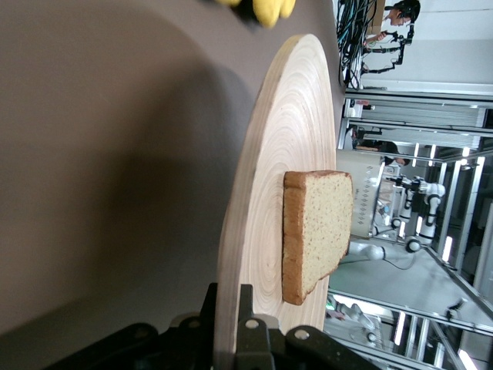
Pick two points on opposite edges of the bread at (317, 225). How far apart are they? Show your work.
Physical size ~ 9.0 cm
Edges: (316, 282), (318, 171)
Size in pixels = sqrt((318 - 316)**2 + (282 - 171)**2) = 111 px
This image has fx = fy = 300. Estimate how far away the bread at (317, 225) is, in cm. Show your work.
Distance = focal length * physical size / size in pixels = 300 * 9.0 / 111 = 24.3 cm
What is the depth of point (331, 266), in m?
0.27
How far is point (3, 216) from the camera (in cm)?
10.1
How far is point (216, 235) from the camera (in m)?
0.26
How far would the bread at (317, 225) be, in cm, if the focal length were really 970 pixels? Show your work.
Distance = focal length * physical size / size in pixels = 970 * 9.0 / 111 = 78.6 cm
